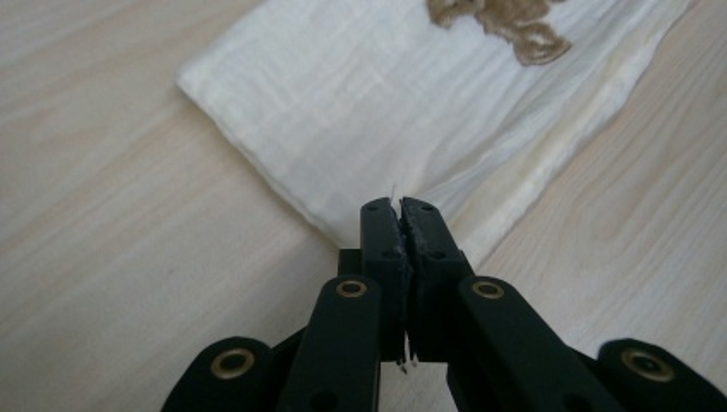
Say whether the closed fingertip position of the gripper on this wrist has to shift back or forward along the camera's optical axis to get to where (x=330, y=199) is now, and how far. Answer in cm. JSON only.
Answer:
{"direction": "forward", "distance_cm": 2.7}

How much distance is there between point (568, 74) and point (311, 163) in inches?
4.88

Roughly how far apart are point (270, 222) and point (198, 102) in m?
0.063

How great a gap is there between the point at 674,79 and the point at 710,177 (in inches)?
2.03

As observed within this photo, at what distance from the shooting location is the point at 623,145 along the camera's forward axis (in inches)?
6.24

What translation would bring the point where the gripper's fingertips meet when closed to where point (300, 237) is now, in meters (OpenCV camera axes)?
(-0.032, 0.004, 0.021)

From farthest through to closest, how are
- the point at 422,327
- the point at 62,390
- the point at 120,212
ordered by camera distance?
the point at 120,212, the point at 62,390, the point at 422,327

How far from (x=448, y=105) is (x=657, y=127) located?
0.308ft

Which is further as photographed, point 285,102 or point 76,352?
point 285,102

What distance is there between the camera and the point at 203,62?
16.2 cm

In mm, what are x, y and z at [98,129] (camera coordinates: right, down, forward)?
(-106, -31, 147)

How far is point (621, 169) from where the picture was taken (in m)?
0.154

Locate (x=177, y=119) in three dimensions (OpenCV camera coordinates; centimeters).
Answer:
(-7.6, -3.5, 15.1)

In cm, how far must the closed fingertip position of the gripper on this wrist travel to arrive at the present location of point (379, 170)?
4.0

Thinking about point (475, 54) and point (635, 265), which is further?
point (475, 54)

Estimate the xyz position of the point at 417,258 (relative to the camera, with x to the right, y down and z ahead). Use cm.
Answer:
(1.2, 1.1, 8.0)

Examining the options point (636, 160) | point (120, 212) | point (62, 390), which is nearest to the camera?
point (62, 390)

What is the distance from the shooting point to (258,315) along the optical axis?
124 millimetres

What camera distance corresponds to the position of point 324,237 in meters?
0.135

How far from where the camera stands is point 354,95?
0.526ft

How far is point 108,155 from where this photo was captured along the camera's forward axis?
143 mm

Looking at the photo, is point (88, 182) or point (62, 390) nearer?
point (62, 390)

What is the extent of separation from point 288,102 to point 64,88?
0.306 ft

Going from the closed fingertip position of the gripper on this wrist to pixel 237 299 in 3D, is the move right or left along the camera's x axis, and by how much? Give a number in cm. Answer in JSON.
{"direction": "left", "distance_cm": 5.2}

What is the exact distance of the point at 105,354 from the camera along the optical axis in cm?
11.7

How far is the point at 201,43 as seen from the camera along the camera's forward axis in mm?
167

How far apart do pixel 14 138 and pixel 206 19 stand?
0.092m
